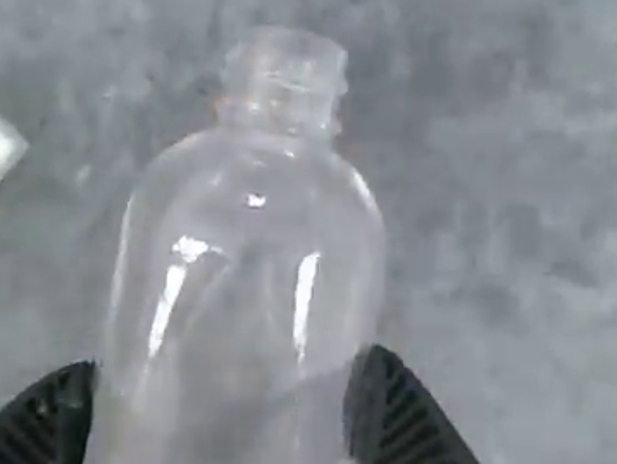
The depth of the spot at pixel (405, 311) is 20.3 centimeters.
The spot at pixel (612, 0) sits 21.5 centimeters from the camera.
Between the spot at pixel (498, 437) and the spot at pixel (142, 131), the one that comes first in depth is the spot at pixel (142, 131).
